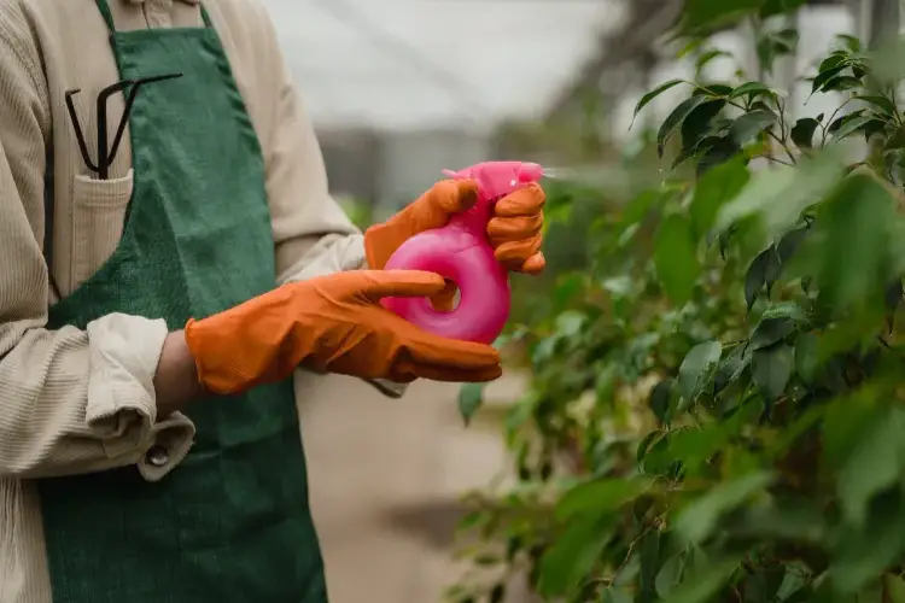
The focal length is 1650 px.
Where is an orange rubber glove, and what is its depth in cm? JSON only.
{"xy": [332, 335], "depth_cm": 136.8}
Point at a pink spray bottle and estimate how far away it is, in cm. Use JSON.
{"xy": [465, 261], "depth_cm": 140.2}
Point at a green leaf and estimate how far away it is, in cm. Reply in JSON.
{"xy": [782, 193], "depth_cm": 87.2}
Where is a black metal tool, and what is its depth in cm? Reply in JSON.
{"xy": [103, 121], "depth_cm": 138.6}
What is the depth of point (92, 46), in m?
1.411
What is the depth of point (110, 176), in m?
1.403
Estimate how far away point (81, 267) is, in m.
1.388
